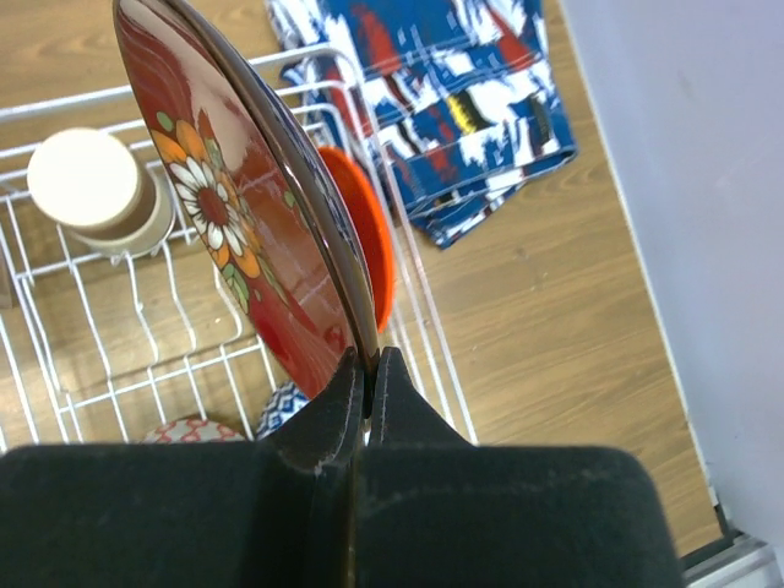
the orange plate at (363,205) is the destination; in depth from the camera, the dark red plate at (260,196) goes farther
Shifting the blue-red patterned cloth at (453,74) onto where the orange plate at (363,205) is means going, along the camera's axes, 7.4 centimetres left, 14.3 centimetres down and 12.3 centimetres back.
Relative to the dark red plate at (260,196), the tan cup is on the left in the image.
